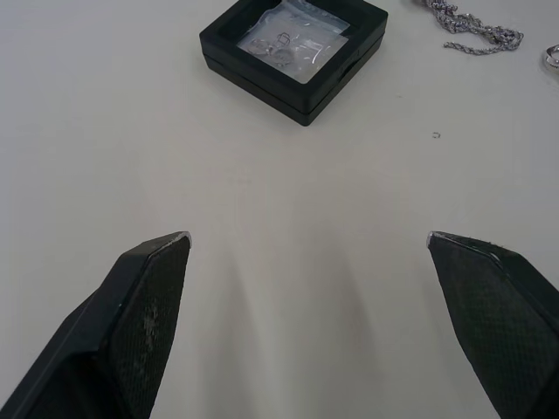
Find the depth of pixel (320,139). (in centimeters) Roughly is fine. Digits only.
16
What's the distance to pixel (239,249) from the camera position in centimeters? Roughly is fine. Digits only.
14
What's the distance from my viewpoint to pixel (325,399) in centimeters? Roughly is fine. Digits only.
12
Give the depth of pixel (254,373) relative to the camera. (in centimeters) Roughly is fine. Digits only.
12
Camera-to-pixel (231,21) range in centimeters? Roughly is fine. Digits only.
18
